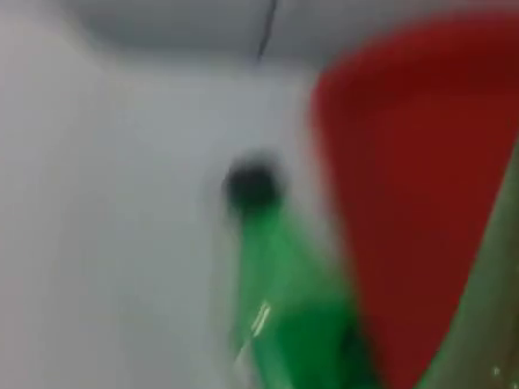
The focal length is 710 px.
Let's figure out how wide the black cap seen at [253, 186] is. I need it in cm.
2.6 centimetres

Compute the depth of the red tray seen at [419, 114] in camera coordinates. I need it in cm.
43.7 centimetres

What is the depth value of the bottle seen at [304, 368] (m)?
0.307 metres

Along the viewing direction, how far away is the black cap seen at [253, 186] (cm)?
35.2 centimetres

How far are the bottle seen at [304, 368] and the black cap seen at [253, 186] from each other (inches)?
3.9 inches

